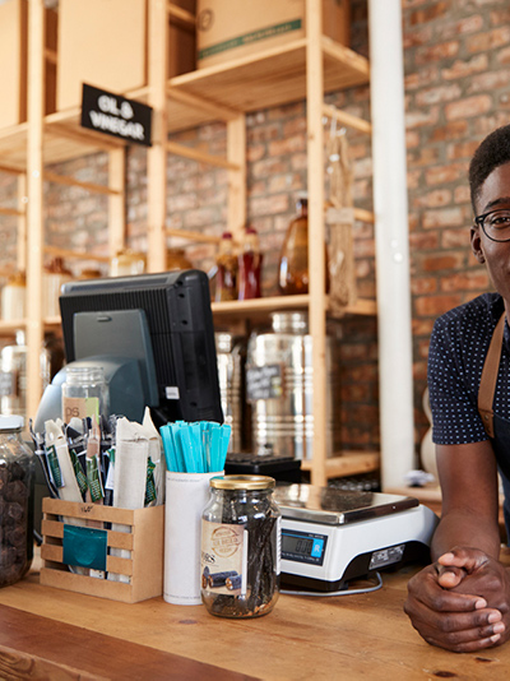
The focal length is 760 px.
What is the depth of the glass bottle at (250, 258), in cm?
291.0
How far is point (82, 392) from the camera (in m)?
1.335
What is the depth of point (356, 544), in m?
1.207
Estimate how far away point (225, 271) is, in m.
2.982
